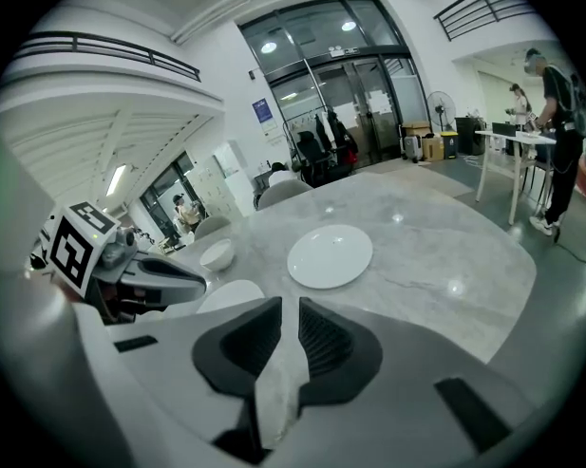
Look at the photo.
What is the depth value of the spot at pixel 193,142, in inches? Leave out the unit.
104.1

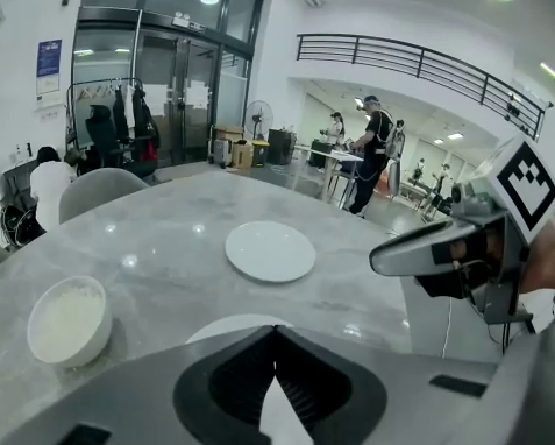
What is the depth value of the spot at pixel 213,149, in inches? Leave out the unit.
130.9

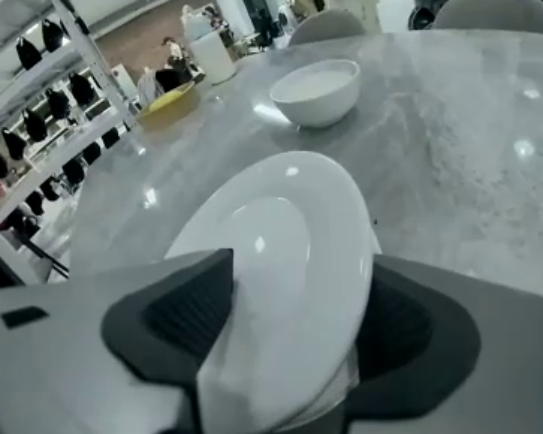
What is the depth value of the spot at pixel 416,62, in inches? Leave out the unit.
9.1

